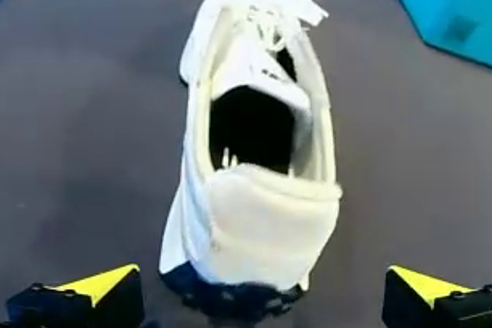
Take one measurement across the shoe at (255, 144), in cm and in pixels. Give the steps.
Actual size ≈ 7.2 cm
Endpoints: (186, 137), (333, 153)
Size in pixels = √((333 − 186)² + (153 − 137)²) = 148 px
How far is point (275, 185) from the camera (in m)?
0.105
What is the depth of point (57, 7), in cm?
31.5
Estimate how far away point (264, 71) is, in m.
0.175
